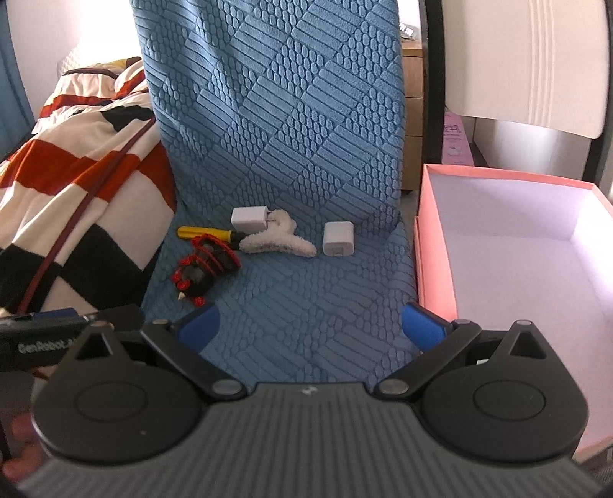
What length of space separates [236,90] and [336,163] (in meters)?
0.165

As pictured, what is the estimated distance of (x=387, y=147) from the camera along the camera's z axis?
13.28 inches

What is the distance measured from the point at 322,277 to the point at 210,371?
1.036 feet

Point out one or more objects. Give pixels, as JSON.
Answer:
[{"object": "pink open box", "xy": [452, 268]}]

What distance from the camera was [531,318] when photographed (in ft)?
0.871

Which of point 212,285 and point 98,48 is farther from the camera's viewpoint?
point 98,48

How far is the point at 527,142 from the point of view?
0.674m

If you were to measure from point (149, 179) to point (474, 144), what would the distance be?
4.608 ft

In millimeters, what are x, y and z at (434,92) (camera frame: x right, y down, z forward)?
(149, -170, 283)

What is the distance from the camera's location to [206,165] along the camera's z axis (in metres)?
0.402

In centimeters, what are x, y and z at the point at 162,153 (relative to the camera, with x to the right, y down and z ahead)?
(-24.5, -13.8, 41.8)

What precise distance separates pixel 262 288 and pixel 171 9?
1.349 feet

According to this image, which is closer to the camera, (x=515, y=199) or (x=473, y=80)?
(x=473, y=80)

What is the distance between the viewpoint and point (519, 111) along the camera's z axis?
0.269m

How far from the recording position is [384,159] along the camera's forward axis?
348 millimetres

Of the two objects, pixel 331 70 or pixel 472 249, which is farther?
pixel 472 249

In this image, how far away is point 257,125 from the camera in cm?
35.4

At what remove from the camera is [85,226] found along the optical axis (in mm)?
290
